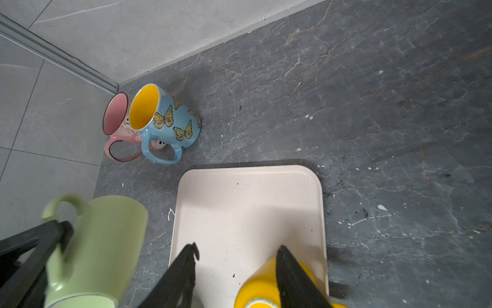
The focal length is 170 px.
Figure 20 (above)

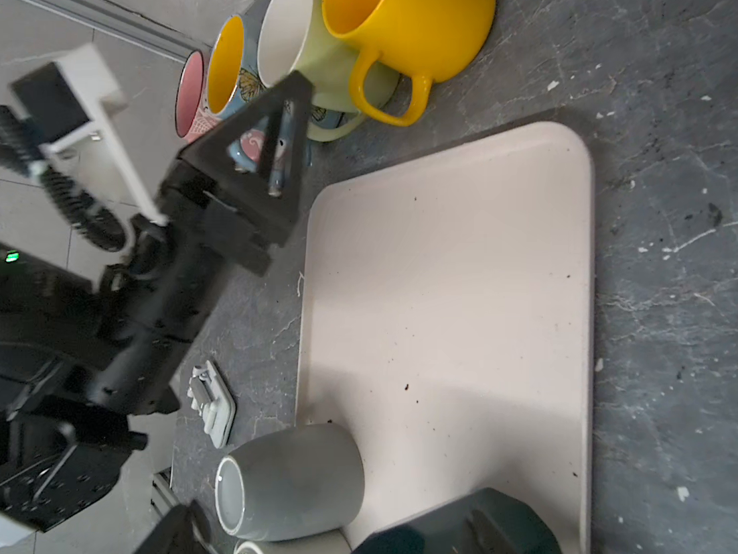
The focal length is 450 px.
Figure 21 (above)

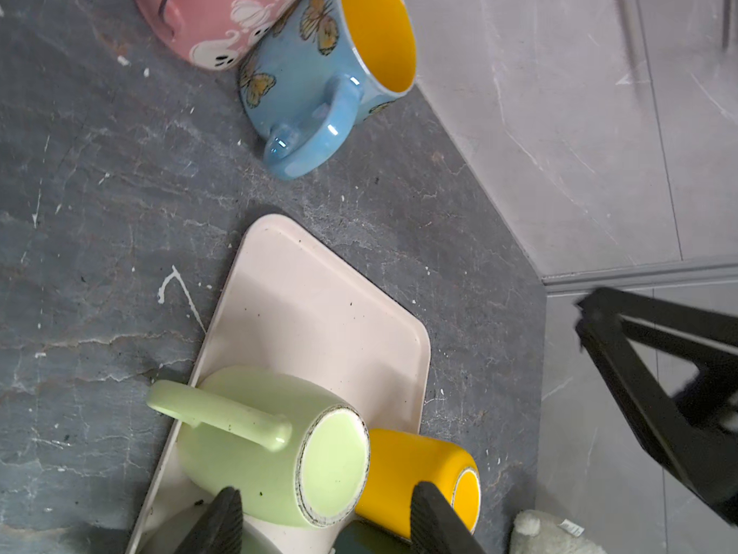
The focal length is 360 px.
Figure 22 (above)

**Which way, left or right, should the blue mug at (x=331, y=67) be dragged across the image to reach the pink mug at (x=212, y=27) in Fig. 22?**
left

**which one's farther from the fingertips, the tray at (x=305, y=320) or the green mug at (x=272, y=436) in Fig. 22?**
the tray

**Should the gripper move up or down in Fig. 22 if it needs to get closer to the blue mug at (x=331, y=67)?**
up

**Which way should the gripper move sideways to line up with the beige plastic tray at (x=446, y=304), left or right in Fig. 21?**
right

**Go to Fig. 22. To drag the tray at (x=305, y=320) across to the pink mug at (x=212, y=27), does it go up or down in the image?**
up

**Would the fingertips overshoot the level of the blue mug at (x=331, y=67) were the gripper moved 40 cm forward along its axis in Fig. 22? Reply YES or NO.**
YES

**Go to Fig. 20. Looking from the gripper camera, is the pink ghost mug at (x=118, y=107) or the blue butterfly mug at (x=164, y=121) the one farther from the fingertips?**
the pink ghost mug

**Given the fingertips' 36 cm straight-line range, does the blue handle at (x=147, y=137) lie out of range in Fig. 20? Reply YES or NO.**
NO

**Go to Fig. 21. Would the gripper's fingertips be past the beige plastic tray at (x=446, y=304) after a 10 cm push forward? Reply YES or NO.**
NO

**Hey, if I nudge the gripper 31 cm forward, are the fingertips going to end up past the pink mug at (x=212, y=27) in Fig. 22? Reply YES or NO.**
YES

